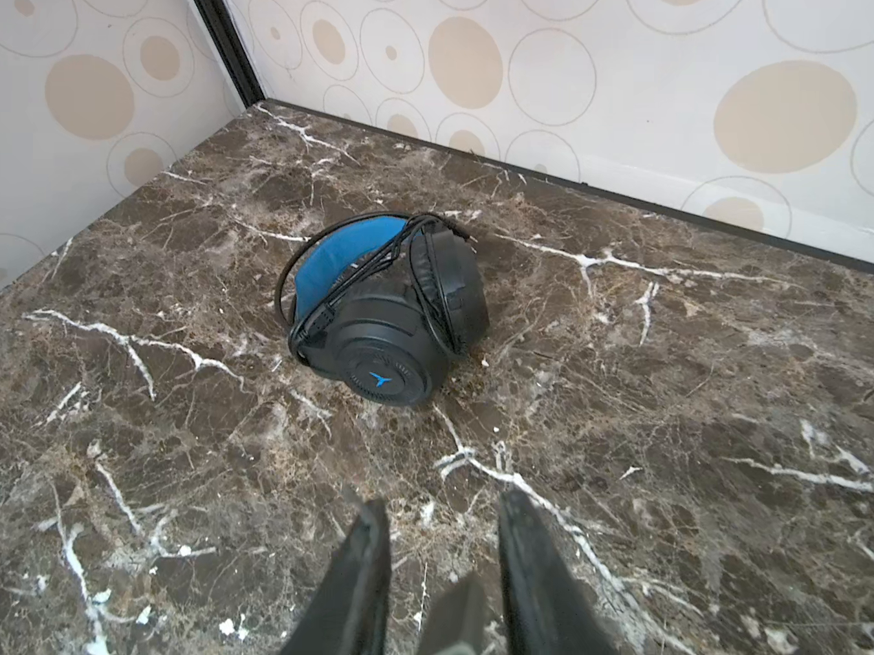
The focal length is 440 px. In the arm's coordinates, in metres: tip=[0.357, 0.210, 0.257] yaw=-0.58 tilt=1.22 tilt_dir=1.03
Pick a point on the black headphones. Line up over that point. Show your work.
Black headphones: pixel (380, 332)
Spot straight below the gripper: (489, 633)
Offset right in the picture ≈ -0.061 m
Offset up in the picture ≈ 0.152 m
Picture right, in the arm's axes = (cos(yaw), sin(yaw)) = (cos(-0.58), sin(-0.58)) = (0.836, -0.548)
Picture up, in the arm's axes = (-sin(yaw), cos(yaw)) = (0.548, 0.836)
Move = offset right × picture right + offset up × picture up = -0.061 × (0.836, -0.548) + 0.152 × (0.548, 0.836) = (0.032, 0.160) m
New position = tip + move = (0.357, 0.210) + (0.032, 0.160) = (0.389, 0.370) m
Distance to move = √(0.032² + 0.160²) = 0.163 m
Lined up before the move (within 0.02 m)? 0.163 ≥ 0.02, so no
